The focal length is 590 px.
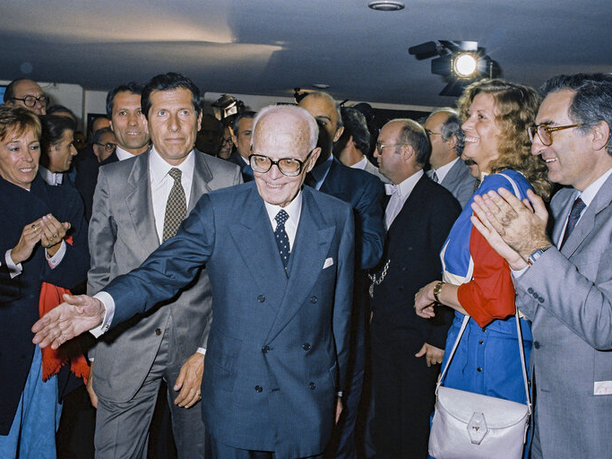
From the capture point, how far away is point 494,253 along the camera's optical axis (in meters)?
2.12

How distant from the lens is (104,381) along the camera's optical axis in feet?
8.03

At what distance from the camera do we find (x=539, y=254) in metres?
1.84

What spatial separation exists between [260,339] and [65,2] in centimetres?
518

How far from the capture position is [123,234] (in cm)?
247

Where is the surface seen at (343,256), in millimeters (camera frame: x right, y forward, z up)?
(140, 2184, -102)

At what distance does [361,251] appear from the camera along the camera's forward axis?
106 inches

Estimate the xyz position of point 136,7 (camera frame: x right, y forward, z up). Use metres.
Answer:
(-1.72, 5.97, 2.26)

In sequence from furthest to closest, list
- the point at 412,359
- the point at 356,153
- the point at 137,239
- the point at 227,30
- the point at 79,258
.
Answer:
the point at 227,30 → the point at 356,153 → the point at 412,359 → the point at 79,258 → the point at 137,239

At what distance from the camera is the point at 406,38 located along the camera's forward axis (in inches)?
275

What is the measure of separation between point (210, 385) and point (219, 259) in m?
0.44

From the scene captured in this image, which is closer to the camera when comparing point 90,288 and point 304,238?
point 304,238

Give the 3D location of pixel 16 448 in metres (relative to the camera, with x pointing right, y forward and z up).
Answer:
(-1.40, 2.83, -1.06)

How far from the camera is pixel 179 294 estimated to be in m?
2.44

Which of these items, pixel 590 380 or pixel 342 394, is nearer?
pixel 590 380

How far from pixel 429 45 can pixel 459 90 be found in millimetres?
1648

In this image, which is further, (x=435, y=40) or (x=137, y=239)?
(x=435, y=40)

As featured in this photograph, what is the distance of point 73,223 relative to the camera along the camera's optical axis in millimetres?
3078

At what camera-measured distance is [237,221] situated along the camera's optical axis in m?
2.04

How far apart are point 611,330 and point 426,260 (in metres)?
1.71

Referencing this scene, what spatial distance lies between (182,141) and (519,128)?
1425 millimetres

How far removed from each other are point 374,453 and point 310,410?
1.99 metres

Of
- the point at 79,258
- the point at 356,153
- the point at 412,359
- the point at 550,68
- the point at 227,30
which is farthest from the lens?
the point at 550,68
